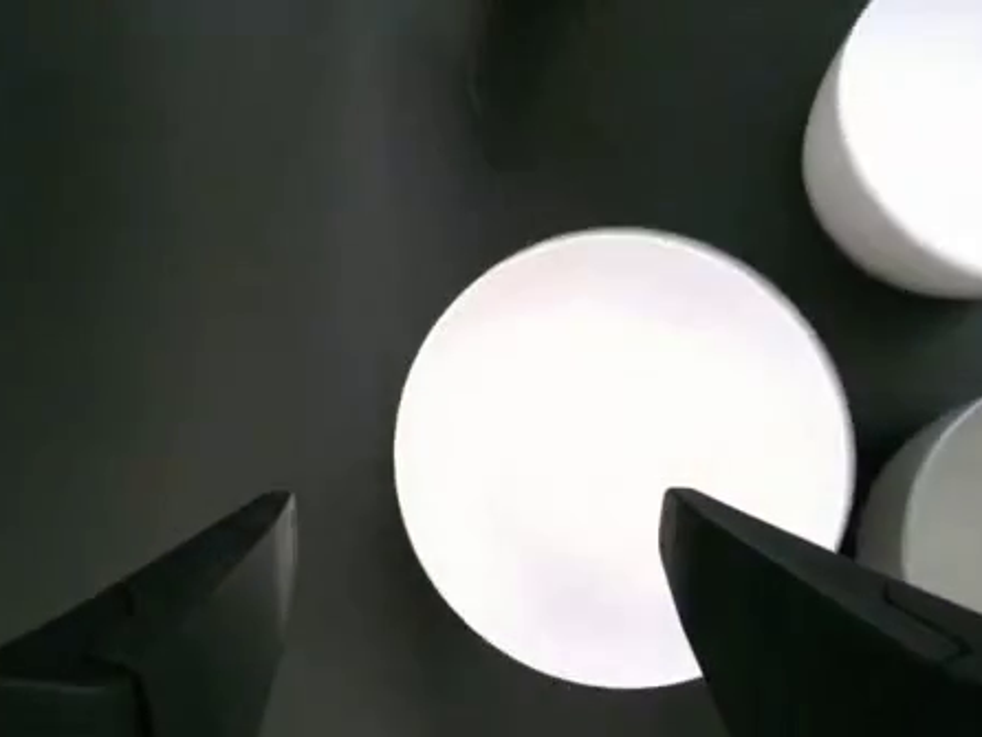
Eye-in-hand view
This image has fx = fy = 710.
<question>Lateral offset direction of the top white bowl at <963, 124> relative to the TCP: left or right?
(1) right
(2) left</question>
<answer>(1)</answer>
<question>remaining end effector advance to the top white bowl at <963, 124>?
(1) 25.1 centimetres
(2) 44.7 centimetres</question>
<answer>(1)</answer>
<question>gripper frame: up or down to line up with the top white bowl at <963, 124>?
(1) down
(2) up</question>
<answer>(2)</answer>
